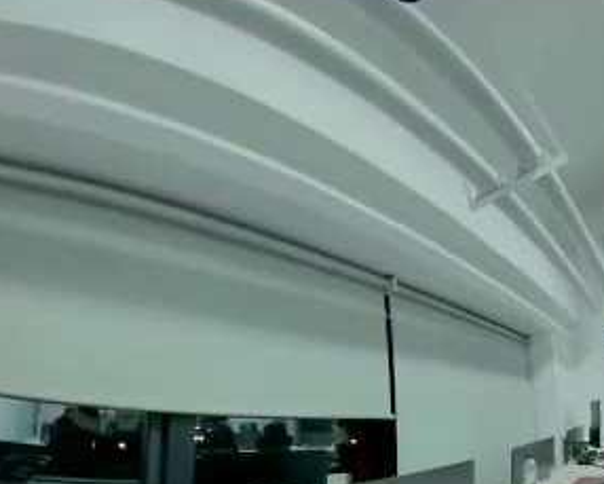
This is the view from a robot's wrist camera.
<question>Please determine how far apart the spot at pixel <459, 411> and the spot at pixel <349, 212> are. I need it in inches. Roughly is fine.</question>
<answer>46</answer>
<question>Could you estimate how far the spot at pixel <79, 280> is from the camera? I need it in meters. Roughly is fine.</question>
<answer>0.74</answer>
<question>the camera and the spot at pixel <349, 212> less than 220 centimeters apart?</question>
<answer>Yes</answer>
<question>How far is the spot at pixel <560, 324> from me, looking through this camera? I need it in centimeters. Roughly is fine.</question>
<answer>244</answer>
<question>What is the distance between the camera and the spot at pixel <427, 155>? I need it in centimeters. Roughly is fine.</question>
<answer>146</answer>
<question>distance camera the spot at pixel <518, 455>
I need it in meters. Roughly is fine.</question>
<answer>1.06</answer>
